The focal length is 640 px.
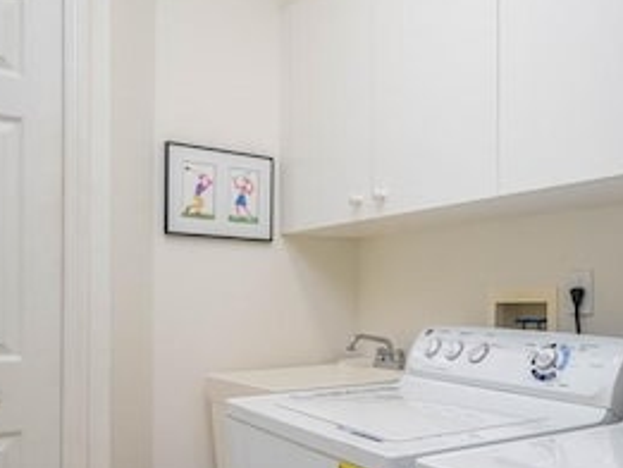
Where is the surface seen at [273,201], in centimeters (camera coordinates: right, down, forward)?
(-12, -10, 236)

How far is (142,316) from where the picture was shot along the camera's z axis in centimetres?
203

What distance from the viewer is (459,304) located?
196cm

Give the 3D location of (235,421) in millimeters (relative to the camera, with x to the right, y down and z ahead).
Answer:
(-167, 430, 1426)

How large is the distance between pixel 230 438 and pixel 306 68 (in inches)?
51.2

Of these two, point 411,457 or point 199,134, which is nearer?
point 411,457

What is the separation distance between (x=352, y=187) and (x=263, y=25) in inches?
32.3

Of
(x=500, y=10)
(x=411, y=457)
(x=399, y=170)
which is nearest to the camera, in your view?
(x=411, y=457)

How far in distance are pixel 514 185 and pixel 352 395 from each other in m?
0.66

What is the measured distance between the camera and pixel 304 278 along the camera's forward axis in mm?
2383

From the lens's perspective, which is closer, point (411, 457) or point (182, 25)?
point (411, 457)

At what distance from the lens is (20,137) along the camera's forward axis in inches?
71.7

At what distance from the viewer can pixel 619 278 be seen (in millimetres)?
1492

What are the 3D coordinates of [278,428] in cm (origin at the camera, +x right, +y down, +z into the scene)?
(-6, 40, 126)

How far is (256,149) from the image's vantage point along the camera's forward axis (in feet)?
7.73

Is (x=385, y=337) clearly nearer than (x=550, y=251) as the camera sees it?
No

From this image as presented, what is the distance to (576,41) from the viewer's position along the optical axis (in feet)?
4.13

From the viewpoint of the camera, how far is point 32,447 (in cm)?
174

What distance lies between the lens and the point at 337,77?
2.06m

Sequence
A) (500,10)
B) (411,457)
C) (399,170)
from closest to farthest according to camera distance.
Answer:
(411,457)
(500,10)
(399,170)

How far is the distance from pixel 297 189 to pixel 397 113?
60 centimetres

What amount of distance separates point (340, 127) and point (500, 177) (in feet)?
2.36

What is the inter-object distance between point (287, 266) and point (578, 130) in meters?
1.31
